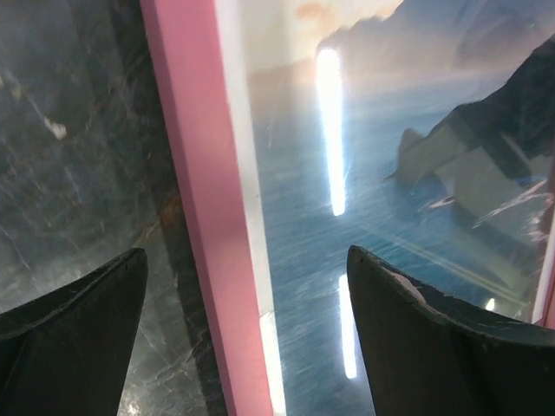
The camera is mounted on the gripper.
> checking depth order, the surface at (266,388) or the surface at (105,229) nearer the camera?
surface at (105,229)
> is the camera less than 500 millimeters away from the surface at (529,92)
Yes
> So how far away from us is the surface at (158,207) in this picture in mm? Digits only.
163
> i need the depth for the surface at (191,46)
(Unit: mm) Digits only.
143
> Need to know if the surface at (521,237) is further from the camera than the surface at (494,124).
Yes
